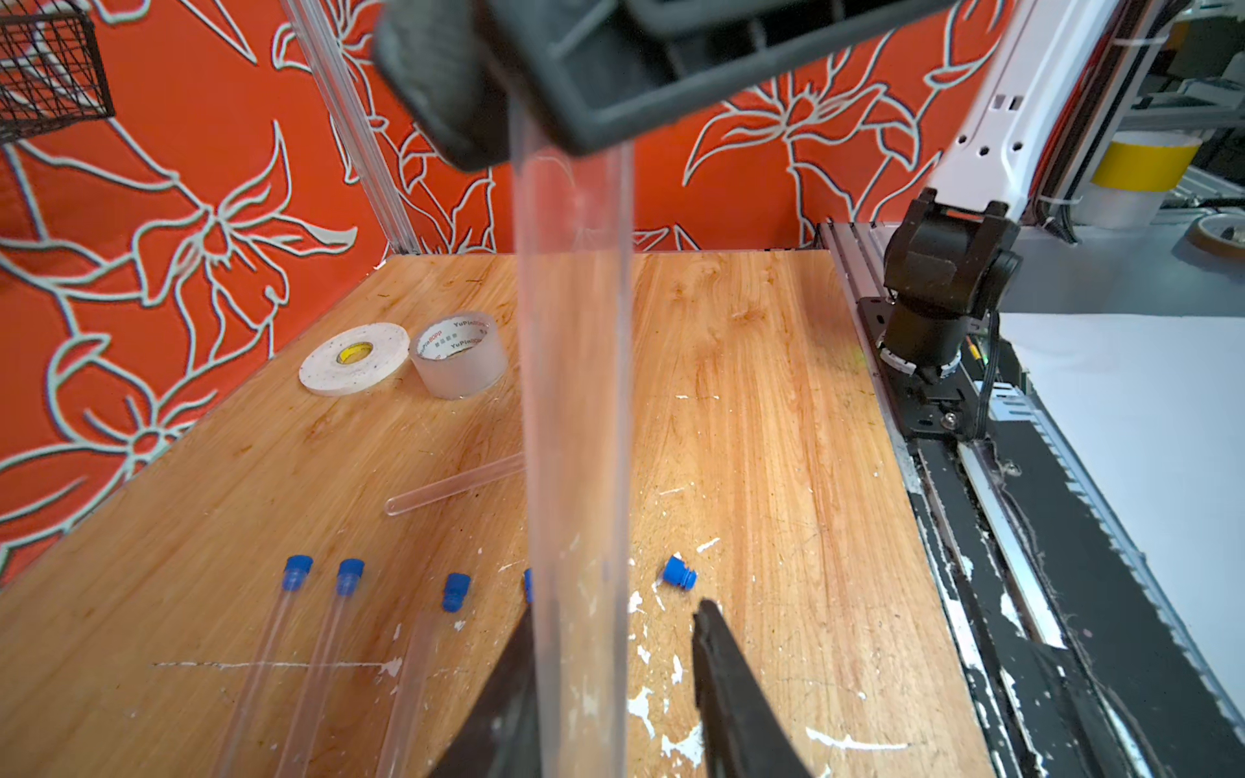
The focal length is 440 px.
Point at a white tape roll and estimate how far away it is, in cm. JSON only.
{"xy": [456, 363], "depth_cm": 44.9}
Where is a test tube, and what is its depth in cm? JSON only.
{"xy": [300, 563], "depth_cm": 33.4}
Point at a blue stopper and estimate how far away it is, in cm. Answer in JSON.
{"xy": [676, 574], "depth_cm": 29.6}
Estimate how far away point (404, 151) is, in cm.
72.9
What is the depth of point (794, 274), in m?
0.58
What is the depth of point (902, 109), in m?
0.57
